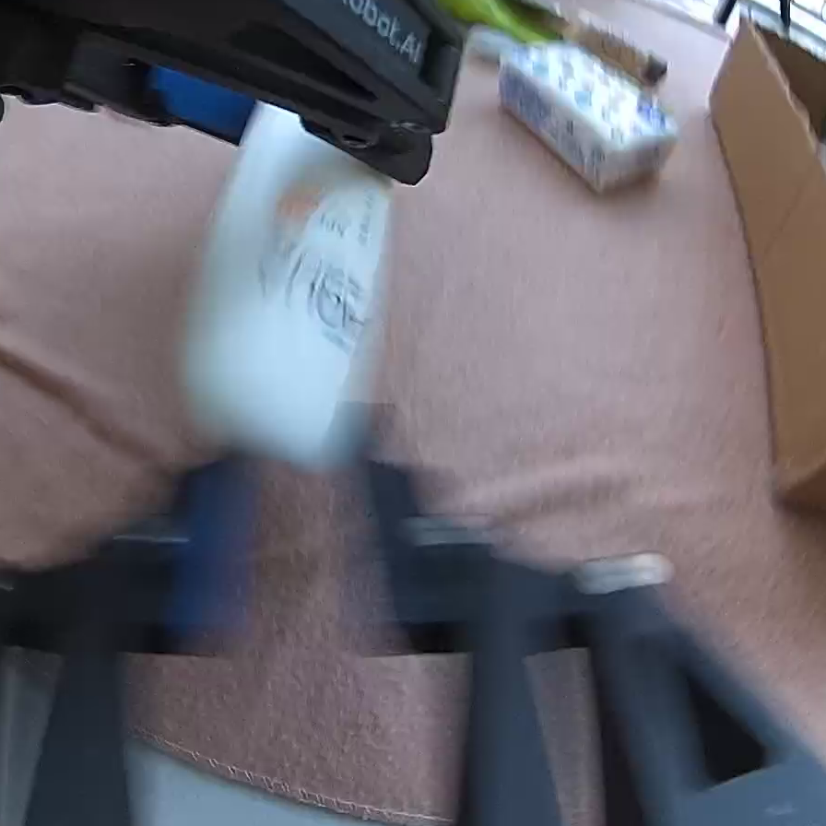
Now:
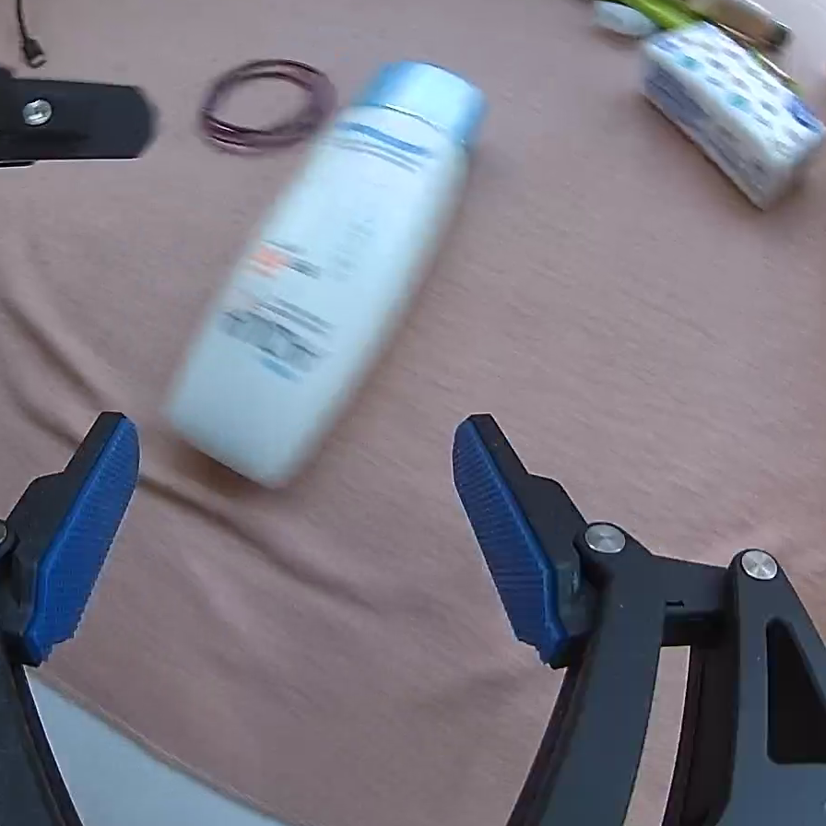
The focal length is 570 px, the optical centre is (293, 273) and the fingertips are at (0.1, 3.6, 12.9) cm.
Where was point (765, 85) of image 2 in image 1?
[616, 93]
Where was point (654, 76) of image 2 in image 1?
[508, 84]
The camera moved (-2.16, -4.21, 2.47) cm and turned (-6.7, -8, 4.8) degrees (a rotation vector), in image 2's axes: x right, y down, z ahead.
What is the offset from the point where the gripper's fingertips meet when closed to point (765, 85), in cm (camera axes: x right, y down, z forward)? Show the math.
Same point in image 1: (616, 93)
Lens distortion: too large to triangulate
Estimated depth ≈ 15.5 cm
Right of the camera ≈ 18.4 cm
Down from the camera ≈ -7.3 cm
From the fingertips = (right, down, depth) − fingertips = (18.4, -7.3, 15.5) − (0.1, 3.6, 12.9) = (18.3, -10.9, 2.6) cm
If I closed now, would that point be between the fingertips? no
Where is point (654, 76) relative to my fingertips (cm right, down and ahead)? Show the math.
Same point in image 1: (508, 84)
Lens distortion: too large to triangulate
Estimated depth ≈ 18.2 cm
Right of the camera ≈ 14.3 cm
Down from the camera ≈ -7.8 cm
From the fingertips = (right, down, depth) − fingertips = (14.3, -7.8, 18.2) − (0.1, 3.6, 12.9) = (14.2, -11.4, 5.3) cm
If I closed now, would that point be between the fingertips? no
